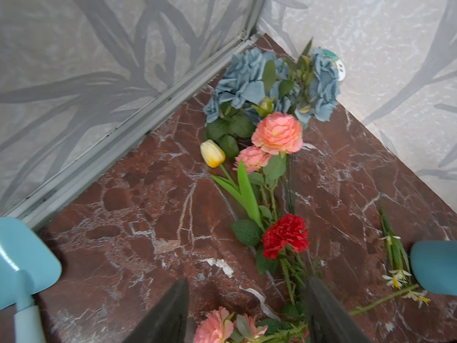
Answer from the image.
From the wrist camera, does the red carnation show up left or right of the gripper?

Right

Distance from the jaw tips to the light blue trowel along the approach axis (cm)?

About 9.2 centimetres

How far forward of the tool tip is the red carnation, along the tool axis (cm)?

About 15.3 centimetres

How far forward is the yellow tulip @ (211, 152), measured from the fingertips along where the gripper points (cm)?

About 24.6 centimetres

Say whether the arm needs to shift left or right to align with the yellow tulip @ (211, 152).

Left

